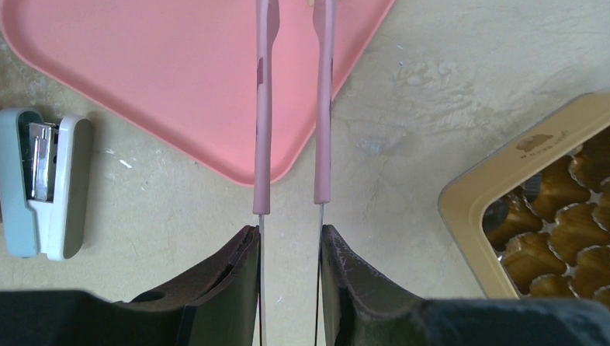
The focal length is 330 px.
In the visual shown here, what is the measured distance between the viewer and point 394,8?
0.262 m

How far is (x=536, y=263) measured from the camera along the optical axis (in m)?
0.271

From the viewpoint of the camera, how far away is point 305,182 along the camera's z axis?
275 mm

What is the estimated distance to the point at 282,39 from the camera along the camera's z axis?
25.3cm

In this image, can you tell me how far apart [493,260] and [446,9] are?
0.656ft

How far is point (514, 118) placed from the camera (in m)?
0.290

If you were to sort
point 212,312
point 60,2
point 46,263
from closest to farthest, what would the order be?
point 212,312
point 60,2
point 46,263

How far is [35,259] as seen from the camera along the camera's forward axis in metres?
0.258

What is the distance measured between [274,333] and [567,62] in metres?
0.351

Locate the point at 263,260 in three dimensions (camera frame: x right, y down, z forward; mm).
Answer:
(-35, 74, 284)

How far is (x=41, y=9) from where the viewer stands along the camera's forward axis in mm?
230

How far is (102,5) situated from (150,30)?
0.035 meters

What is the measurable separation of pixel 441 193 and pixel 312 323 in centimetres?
16.3

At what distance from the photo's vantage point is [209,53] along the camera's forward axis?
0.248 m

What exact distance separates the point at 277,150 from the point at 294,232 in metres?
0.071

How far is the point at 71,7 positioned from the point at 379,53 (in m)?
0.226

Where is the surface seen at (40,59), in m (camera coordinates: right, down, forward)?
(-0.184, -0.079, 0.233)

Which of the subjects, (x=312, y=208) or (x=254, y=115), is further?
(x=312, y=208)

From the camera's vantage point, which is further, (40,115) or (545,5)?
(545,5)

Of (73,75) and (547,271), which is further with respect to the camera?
(547,271)

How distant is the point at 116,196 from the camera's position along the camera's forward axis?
0.847 feet

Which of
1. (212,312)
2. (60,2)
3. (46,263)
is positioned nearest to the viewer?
(212,312)

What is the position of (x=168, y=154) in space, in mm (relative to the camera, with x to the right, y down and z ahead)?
(-105, -14, 258)
